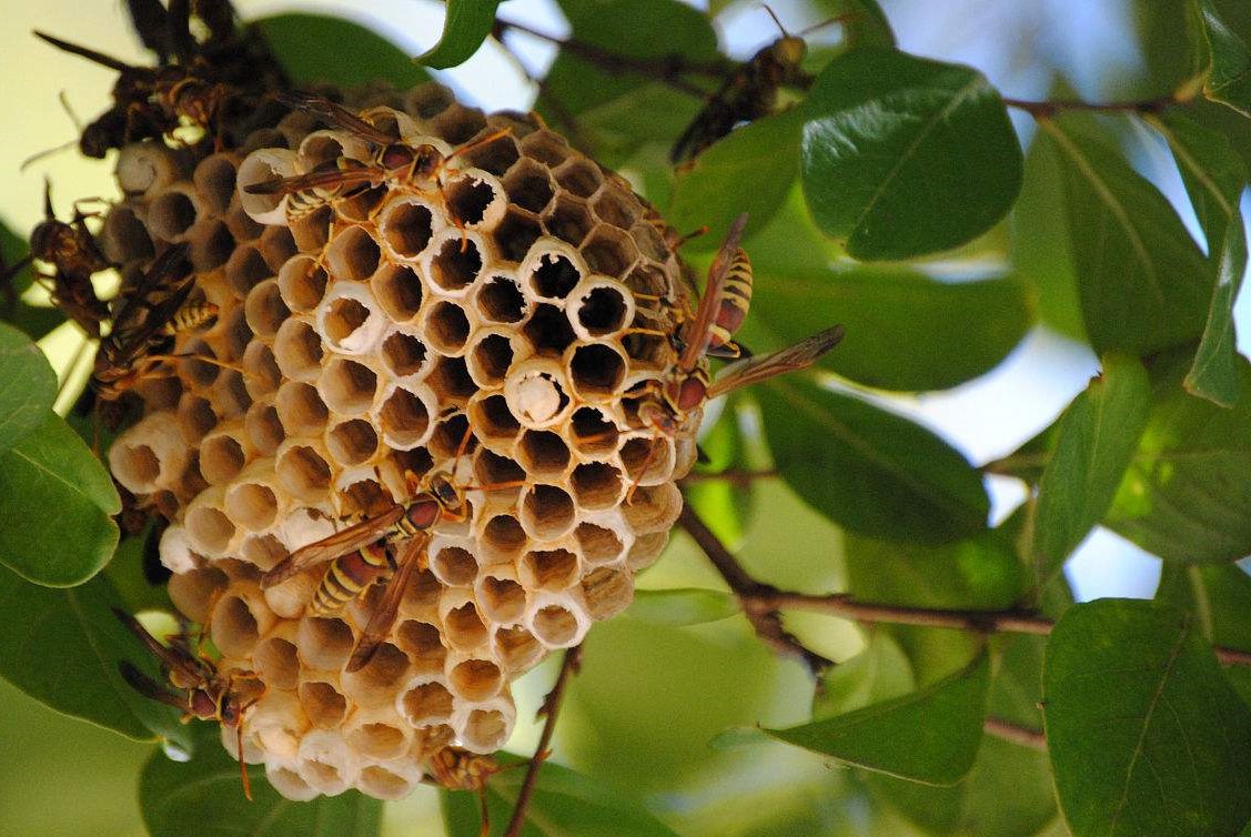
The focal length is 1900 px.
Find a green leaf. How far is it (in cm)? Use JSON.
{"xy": [227, 804], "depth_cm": 21.0}
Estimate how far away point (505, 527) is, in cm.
18.9
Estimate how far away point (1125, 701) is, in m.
0.191
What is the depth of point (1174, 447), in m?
0.221
